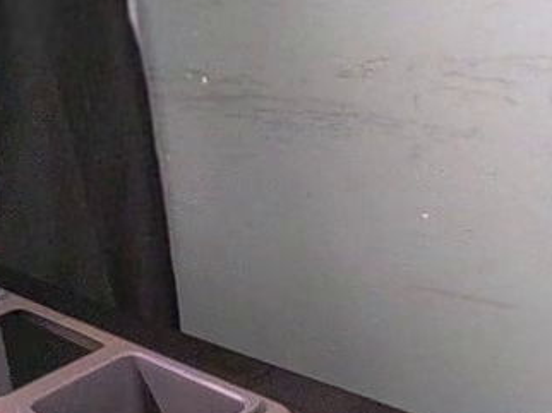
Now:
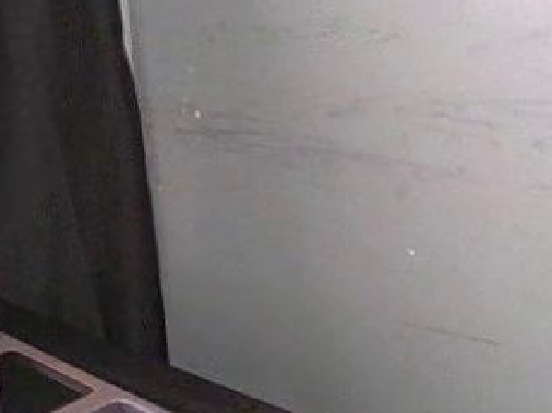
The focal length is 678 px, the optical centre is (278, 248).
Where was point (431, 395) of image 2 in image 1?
[446, 360]
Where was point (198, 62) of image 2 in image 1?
[203, 26]
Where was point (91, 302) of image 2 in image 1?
[101, 274]
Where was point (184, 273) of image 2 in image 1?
[194, 243]
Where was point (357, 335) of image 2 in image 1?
[370, 301]
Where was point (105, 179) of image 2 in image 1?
[112, 148]
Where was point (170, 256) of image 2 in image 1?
[179, 226]
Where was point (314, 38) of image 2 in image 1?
out of view
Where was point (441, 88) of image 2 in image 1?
[455, 44]
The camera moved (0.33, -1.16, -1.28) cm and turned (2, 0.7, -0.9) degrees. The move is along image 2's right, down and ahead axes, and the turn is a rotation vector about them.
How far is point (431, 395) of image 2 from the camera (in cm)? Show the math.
In image 1: (446, 360)
Lens distortion: small
With the camera's turn undone = (446, 360) rotated by (-2, -0.7, 0.9) degrees = (436, 387)
Disparity in y = 387 - 395 = -8 px, too small to triangulate
Depth ≈ 81.8 cm
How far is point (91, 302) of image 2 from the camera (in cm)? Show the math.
In image 1: (101, 274)
Lens distortion: small
With the camera's turn undone = (101, 274) rotated by (-2, -0.7, 0.9) degrees = (91, 295)
Disparity in y = 295 - 302 = -7 px, too small to triangulate
Depth ≈ 102.0 cm
